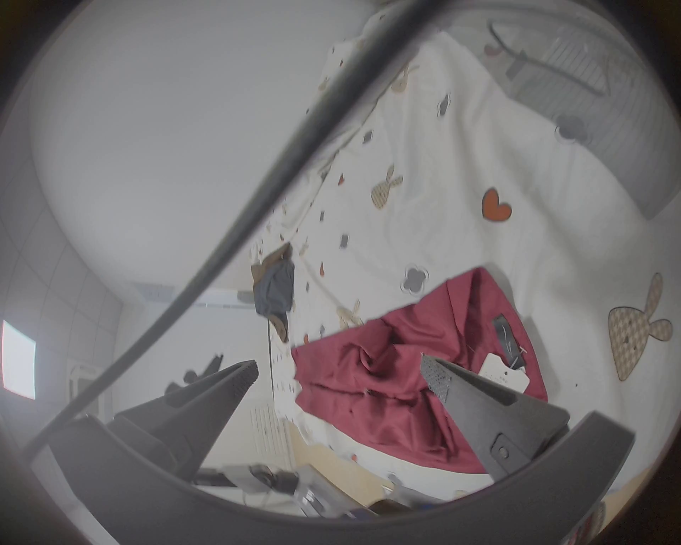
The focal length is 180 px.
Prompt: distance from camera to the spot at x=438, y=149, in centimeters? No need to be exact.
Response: about 22 cm

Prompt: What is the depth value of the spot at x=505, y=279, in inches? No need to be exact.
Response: about 6 in

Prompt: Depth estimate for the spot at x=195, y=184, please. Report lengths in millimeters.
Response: about 986 mm

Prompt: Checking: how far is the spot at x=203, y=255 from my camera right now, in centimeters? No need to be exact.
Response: about 164 cm

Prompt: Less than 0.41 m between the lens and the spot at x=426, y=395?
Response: yes

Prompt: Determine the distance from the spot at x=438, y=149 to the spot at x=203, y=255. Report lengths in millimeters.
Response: about 2115 mm

